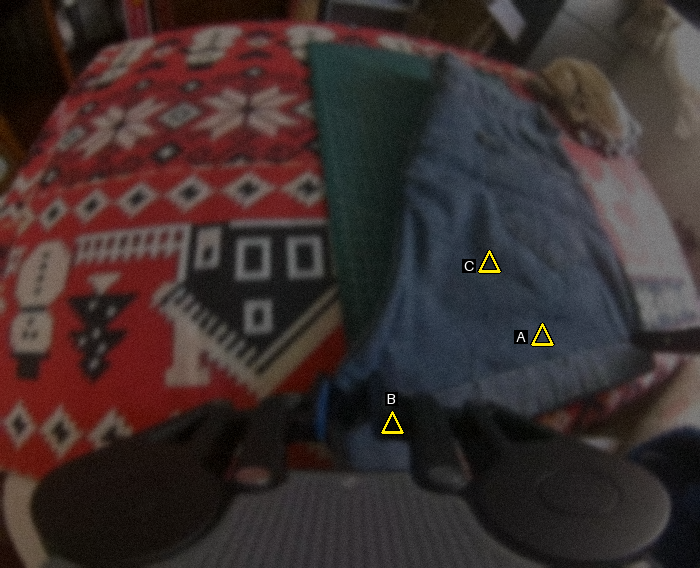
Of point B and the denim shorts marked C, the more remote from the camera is the denim shorts marked C.
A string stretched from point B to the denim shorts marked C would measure 15.2 cm.
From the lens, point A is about 19.8 cm away.
